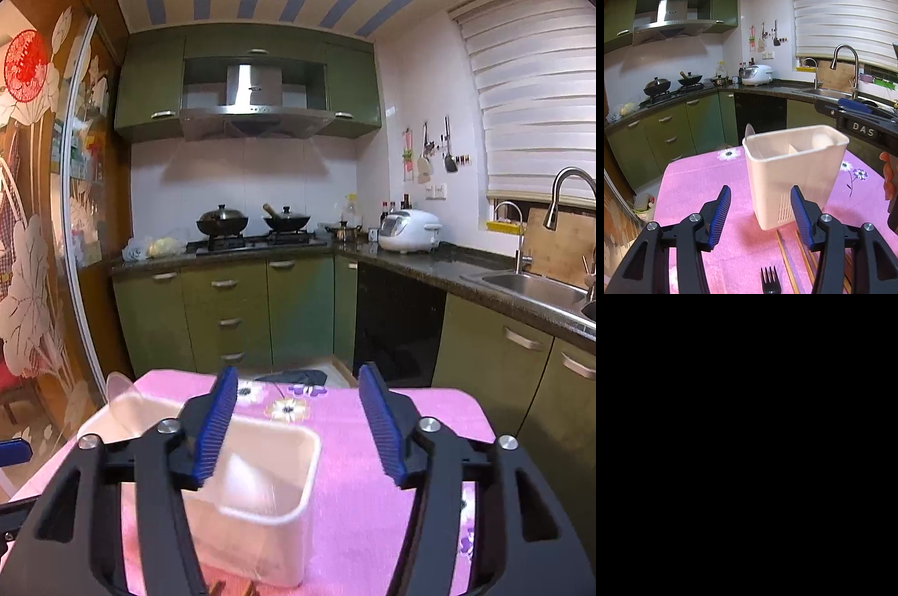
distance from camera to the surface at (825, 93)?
101.8 cm.
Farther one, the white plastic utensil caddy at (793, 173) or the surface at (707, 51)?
The surface at (707, 51).
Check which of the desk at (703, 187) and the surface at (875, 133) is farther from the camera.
The desk at (703, 187).
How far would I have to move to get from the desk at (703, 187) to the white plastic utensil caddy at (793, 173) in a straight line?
24.6 cm.
